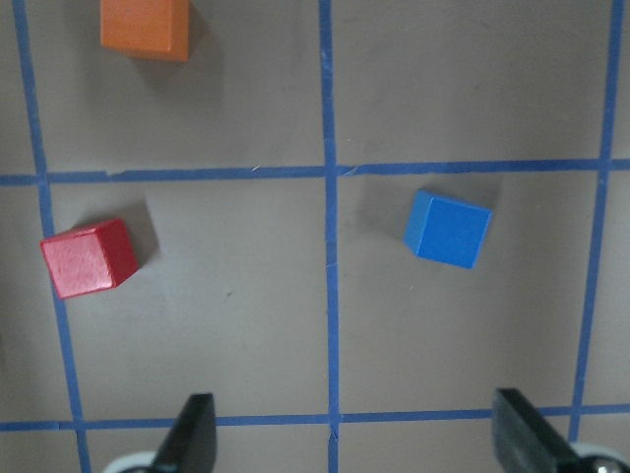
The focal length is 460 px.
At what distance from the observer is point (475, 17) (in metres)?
0.366

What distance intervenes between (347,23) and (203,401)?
1.054ft

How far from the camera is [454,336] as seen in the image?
426 millimetres

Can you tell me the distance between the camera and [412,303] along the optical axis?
41.8 centimetres

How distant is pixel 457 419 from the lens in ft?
1.462

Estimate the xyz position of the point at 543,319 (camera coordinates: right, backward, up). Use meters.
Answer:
(0.210, -0.425, -0.077)

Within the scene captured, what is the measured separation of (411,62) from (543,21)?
4.35 inches

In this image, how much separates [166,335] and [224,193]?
0.144 meters

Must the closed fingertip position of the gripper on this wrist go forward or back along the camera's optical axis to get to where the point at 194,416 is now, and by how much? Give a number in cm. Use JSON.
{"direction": "back", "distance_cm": 3.1}

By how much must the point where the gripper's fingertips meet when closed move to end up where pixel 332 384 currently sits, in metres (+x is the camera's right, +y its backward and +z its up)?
(0.003, -0.275, -0.083)

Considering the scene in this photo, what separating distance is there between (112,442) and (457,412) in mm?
336

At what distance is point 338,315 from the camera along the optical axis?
1.376 feet

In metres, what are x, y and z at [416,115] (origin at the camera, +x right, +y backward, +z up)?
(0.083, -0.382, 0.101)

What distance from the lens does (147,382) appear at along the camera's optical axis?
43.1 centimetres

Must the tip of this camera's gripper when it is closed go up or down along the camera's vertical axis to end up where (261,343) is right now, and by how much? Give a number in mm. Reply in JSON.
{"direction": "down", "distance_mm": 41}

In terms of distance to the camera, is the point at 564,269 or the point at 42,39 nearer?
the point at 42,39

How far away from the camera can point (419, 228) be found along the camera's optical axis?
362mm

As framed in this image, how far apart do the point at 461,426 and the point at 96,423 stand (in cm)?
35.3

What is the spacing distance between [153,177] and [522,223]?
32.3 centimetres

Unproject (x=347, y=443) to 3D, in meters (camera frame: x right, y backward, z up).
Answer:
(0.030, -0.449, -0.203)

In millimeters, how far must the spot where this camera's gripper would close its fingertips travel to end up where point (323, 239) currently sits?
249

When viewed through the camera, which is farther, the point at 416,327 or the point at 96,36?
the point at 416,327

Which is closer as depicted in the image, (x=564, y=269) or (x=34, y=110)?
(x=34, y=110)

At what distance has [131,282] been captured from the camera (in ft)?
1.344

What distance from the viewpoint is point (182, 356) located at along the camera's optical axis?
1.397ft
